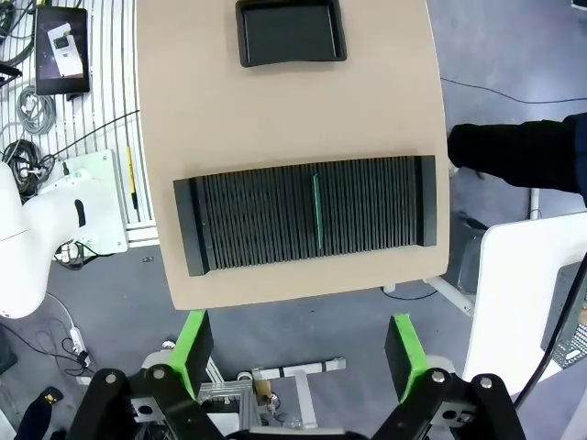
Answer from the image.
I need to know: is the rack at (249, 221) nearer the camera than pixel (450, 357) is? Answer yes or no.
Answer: yes
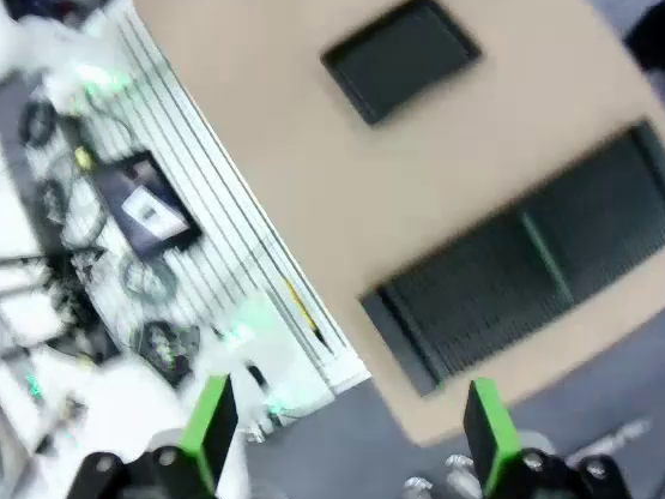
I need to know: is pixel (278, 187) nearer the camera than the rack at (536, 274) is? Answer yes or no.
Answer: no
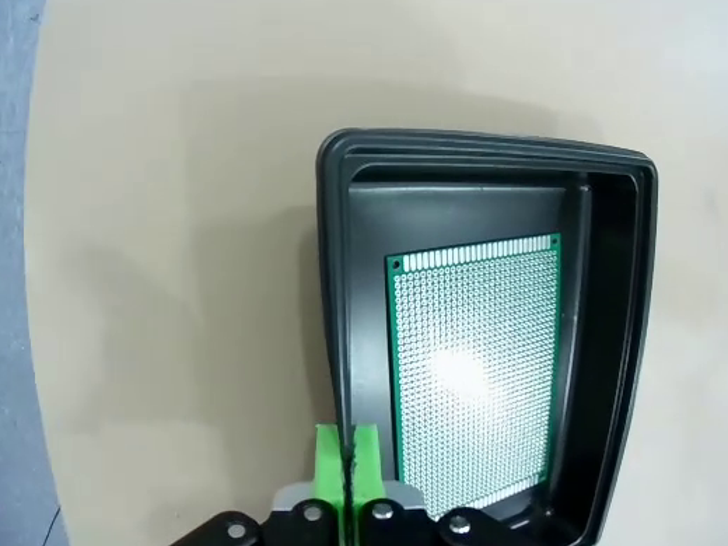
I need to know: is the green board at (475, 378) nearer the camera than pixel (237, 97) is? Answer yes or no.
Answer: no
